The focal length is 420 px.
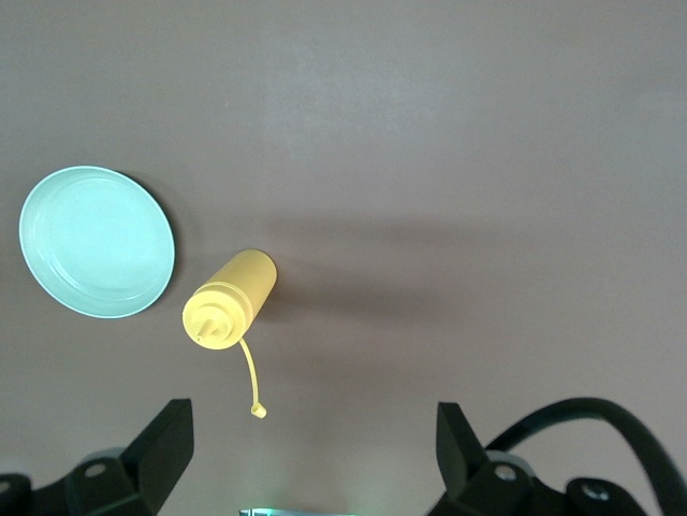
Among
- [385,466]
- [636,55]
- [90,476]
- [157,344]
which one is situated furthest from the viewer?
[385,466]

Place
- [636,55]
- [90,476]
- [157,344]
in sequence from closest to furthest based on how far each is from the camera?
[90,476]
[636,55]
[157,344]

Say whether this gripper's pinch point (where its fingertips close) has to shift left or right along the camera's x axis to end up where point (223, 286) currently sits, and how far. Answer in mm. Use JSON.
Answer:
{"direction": "left", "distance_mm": 109}

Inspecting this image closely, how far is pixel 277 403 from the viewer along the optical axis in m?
0.61

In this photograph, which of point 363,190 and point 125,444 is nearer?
point 363,190

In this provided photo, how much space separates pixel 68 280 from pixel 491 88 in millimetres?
597

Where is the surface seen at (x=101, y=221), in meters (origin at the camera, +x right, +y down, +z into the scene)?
(-0.320, -0.049, 0.539)

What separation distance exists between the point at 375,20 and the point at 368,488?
65.1 cm

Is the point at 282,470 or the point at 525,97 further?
the point at 282,470

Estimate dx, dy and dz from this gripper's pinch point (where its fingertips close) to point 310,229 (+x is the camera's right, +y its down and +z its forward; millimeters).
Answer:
(-35, -99, 374)

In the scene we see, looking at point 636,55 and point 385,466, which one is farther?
point 385,466

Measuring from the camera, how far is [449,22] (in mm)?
471

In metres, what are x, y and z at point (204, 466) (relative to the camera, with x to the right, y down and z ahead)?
(-0.220, 0.320, 0.639)

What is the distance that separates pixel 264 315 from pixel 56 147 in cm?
33.9

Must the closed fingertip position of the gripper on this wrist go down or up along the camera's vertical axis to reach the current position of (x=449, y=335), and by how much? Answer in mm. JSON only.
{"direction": "down", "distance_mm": 45}

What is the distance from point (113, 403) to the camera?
61.5 cm

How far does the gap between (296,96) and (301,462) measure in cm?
52.4

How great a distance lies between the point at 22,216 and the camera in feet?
1.71

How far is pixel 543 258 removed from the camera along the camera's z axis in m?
0.54

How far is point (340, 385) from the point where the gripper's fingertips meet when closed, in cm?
44.8

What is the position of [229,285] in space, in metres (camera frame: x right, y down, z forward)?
(-0.116, 0.025, 0.412)

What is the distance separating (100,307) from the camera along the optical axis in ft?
1.83

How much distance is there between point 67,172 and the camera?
1.664ft

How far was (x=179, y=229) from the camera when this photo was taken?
0.54 metres

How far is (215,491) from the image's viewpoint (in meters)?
0.65

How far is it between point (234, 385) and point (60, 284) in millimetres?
272

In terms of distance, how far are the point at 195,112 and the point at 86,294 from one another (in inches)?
11.33
